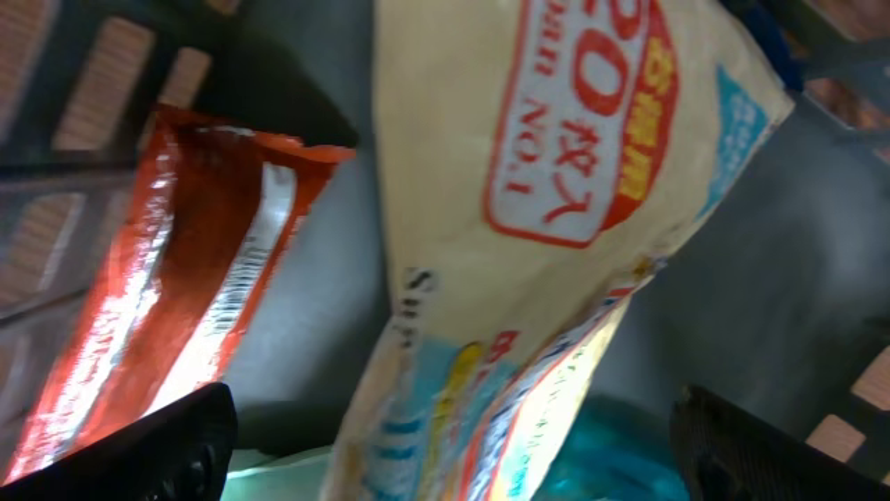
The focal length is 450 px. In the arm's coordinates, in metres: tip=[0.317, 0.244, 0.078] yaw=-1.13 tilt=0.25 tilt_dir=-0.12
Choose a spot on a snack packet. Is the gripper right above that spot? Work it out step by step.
Snack packet: at (230, 180)
Where the gripper would land: (422, 310)
Error right in the picture ≈ -0.048 m
Error up in the picture ≈ 0.045 m
Picture right, in the arm's axes = (cos(yaw), sin(yaw)) = (cos(-1.13), sin(-1.13)) = (0.427, -0.904)
Picture up, in the arm's axes = (-sin(yaw), cos(yaw)) = (0.904, 0.427)
Move = error right × picture right + error up × picture up = -0.048 × (0.427, -0.904) + 0.045 × (0.904, 0.427) = (0.020, 0.063) m
New position = tip + move = (0.317, 0.244) + (0.020, 0.063) = (0.337, 0.307) m
Distance to move = √(0.020² + 0.063²) = 0.066 m
Lined up (within 0.02 m)? 0.066 ≥ 0.02, so no
